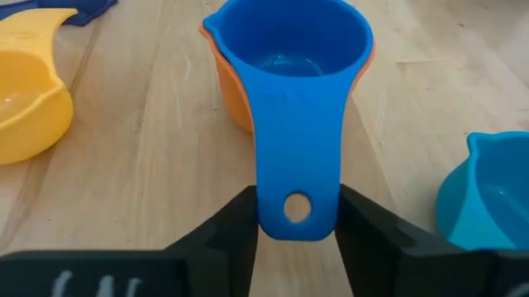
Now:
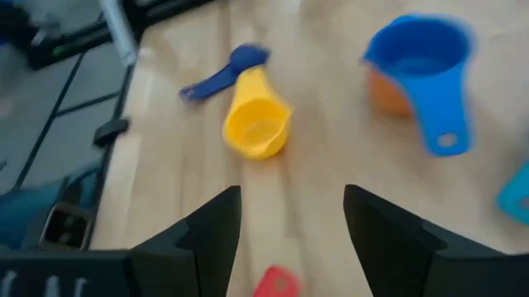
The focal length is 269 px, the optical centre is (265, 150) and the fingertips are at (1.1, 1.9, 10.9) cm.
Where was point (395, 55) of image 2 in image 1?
[264, 46]
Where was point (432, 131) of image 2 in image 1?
[273, 182]
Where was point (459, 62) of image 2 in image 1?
[348, 67]
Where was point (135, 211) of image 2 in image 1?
out of view
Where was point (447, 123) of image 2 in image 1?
[303, 170]
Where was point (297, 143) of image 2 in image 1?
[83, 148]
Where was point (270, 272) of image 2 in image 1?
out of view
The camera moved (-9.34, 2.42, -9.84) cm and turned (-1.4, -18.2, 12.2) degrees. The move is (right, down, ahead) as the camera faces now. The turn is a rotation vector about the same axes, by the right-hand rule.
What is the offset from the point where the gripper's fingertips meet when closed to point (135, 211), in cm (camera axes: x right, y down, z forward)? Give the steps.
In image 1: out of view, so can't triangulate
Depth ≈ 29.2 cm
Right of the camera ≈ -14.3 cm
Down from the camera ≈ 6.7 cm
Offset = (right, down, depth) - fingertips = (-14.3, 6.7, 29.2) - (1.1, 1.9, 10.9) = (-15.4, 4.8, 18.3) cm
If I closed now, would that point be between the fingertips? no
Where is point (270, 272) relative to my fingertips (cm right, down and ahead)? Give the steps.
In image 1: out of view, so can't triangulate
Depth ≈ 21.1 cm
Right of the camera = (x - centre x) * depth / focal length = (270 - 265) * 21.1 / 269 = 0.4 cm
Down from the camera = (y - centre y) * depth / focal length = (272 - 150) * 21.1 / 269 = 9.6 cm
Offset = (right, down, depth) - fingertips = (0.4, 9.6, 21.1) - (1.1, 1.9, 10.9) = (-0.7, 7.7, 10.2) cm
If I closed now, would that point be between the fingertips? no
